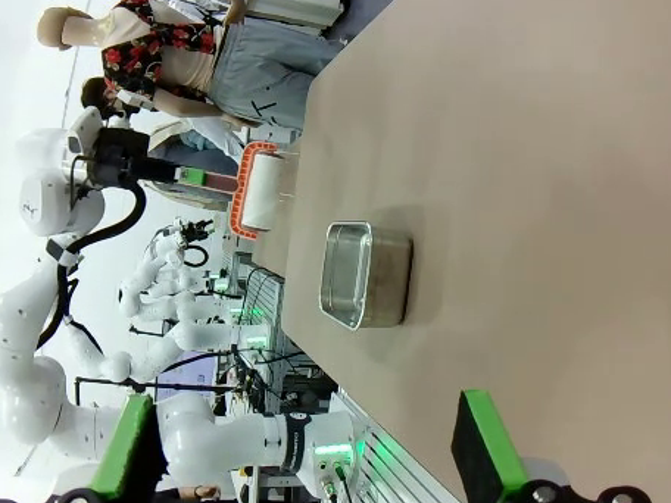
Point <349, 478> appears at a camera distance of 103 centimeters.
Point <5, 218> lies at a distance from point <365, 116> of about 477 centimeters.
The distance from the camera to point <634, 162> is 31 centimeters.
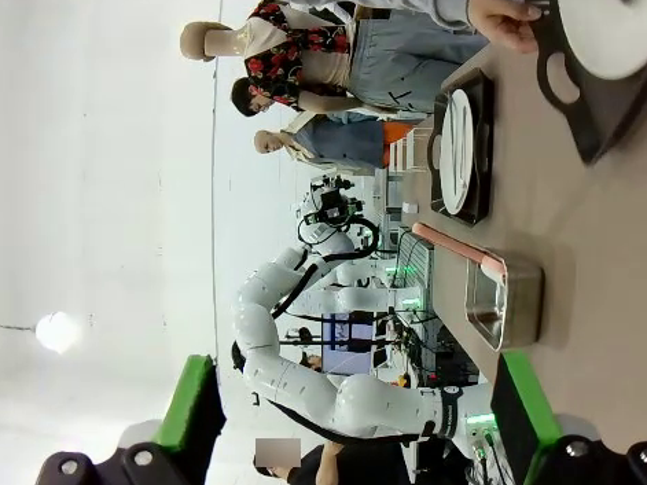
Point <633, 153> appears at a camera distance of 40 centimeters.
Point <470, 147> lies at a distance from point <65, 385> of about 570 centimeters.
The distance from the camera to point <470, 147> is 87 centimeters.
